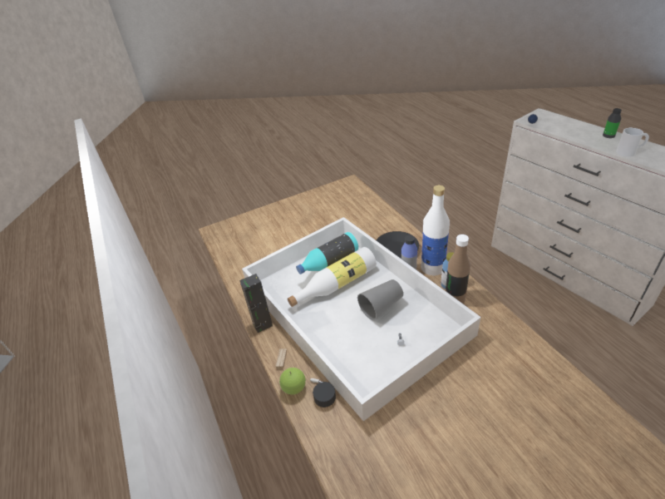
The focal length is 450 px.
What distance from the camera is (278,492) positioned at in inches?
65.99

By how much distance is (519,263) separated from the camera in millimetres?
2489

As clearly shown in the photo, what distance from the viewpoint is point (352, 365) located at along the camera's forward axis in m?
1.187

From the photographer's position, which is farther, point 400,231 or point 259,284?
point 400,231

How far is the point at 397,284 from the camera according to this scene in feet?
4.256

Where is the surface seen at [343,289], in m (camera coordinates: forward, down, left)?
(1.402, 0.126, -0.035)

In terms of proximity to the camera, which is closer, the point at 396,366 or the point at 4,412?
the point at 396,366

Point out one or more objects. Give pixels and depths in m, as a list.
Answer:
- box (256, 303): 1.234 m
- cap (324, 394): 1.101 m
- bottle (337, 275): 1.357 m

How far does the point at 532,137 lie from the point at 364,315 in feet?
4.348

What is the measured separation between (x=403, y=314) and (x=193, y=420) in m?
0.630

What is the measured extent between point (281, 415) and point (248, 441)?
0.540ft

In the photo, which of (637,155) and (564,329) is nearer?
(637,155)

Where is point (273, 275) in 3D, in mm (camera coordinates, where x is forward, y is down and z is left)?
(1480, 86, 196)

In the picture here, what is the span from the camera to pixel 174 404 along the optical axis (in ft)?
3.013

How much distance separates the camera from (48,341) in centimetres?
235.3

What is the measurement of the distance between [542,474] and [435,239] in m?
0.645

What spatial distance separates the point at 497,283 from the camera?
2389 mm

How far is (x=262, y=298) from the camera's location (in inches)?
48.60
